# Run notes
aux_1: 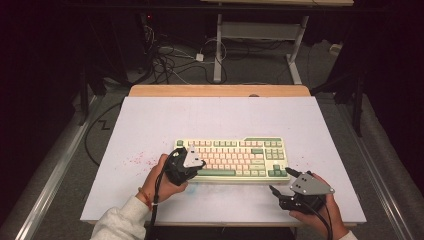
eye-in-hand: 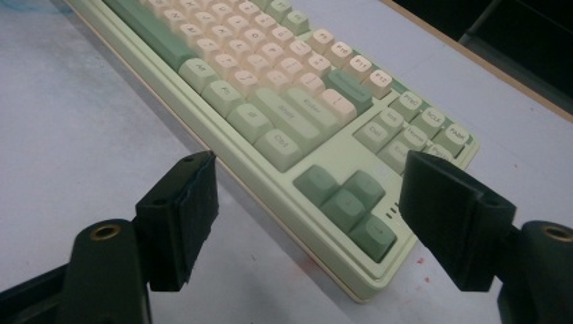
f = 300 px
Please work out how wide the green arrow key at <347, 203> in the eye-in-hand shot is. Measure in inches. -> That'd be about 0.6 in.
